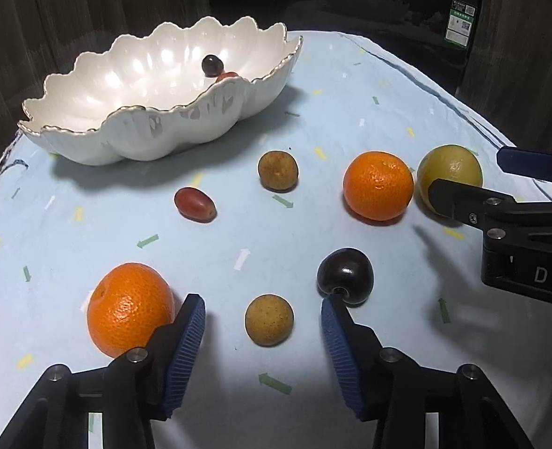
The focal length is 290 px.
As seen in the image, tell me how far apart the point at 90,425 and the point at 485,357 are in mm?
207

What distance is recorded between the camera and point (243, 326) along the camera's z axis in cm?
13.5

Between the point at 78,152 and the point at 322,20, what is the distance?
0.54 m

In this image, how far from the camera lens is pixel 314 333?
5.18 inches

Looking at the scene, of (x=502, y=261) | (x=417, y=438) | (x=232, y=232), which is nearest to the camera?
(x=417, y=438)

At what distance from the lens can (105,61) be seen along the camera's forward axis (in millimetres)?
281

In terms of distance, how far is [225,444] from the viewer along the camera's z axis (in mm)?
97

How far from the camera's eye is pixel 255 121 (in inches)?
9.81

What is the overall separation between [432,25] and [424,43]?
0.04 meters

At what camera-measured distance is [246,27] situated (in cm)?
29.3

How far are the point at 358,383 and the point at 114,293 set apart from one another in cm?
10.0

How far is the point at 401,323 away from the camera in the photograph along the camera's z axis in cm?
13.2

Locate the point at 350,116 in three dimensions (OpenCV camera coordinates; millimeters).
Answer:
(71, -102, 254)

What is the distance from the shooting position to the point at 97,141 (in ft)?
0.51

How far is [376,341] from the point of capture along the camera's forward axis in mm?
87

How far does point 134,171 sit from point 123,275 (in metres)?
0.12

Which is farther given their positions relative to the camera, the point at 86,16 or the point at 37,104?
the point at 86,16

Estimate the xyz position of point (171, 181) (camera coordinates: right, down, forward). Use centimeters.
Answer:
(-7.7, -3.2, 20.2)

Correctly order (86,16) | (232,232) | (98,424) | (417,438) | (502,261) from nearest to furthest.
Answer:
(417,438) < (502,261) < (98,424) < (232,232) < (86,16)

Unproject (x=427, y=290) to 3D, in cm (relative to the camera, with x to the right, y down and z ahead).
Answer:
(8.6, 3.7, 14.3)

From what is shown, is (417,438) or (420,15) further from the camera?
(420,15)

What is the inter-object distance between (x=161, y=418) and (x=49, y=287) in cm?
14.3

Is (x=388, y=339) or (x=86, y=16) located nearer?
(x=388, y=339)
